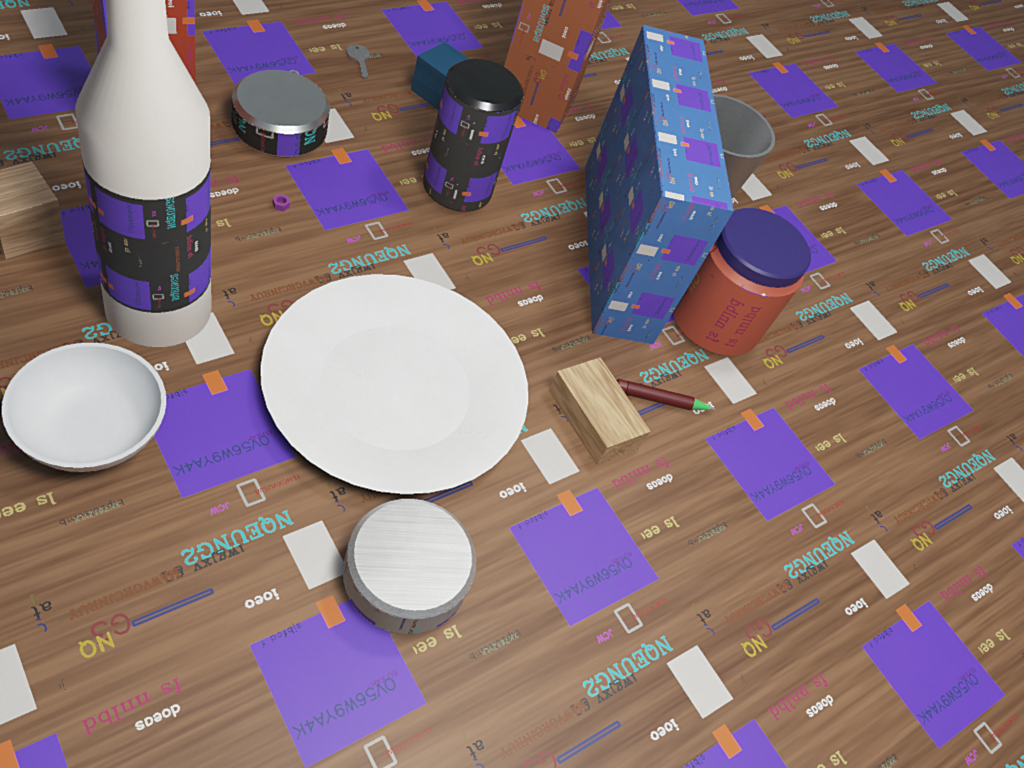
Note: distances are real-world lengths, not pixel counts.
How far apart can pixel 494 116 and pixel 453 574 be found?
37.9 cm

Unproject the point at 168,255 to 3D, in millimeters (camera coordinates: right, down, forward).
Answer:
(-227, -85, 619)

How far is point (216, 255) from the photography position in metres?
0.76

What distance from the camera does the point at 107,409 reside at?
2.125 ft

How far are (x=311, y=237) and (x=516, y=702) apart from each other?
417 millimetres

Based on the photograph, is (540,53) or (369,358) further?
(540,53)

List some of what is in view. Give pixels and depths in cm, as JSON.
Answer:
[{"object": "can", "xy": [471, 134], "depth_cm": 78.0}]

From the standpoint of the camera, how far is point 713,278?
77.5 cm

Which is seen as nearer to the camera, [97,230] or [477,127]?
[97,230]

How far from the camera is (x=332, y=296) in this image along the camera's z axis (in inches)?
29.15

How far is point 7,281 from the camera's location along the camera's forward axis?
2.270 ft

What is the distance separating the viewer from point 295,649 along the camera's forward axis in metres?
0.59

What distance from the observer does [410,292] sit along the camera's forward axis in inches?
30.08

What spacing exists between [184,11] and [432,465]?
15.09 inches

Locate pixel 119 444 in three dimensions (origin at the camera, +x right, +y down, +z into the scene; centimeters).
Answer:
(-26.6, 4.1, 63.5)

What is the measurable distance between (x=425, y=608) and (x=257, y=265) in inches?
13.00

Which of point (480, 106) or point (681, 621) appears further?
point (480, 106)

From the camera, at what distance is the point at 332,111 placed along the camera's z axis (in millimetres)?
891
